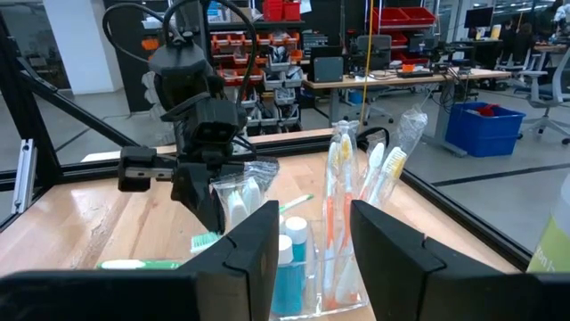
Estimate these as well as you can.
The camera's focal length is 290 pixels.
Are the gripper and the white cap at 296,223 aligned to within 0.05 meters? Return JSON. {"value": false}
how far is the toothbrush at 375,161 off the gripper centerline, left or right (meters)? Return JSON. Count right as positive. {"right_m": 0.089}
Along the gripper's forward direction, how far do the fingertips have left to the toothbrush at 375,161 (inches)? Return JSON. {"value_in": 8.4}
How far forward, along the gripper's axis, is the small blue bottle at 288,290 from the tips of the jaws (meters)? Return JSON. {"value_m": 0.133}
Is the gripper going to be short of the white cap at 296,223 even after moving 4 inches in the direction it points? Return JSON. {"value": true}
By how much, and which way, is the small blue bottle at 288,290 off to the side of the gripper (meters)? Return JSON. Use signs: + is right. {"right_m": -0.010}
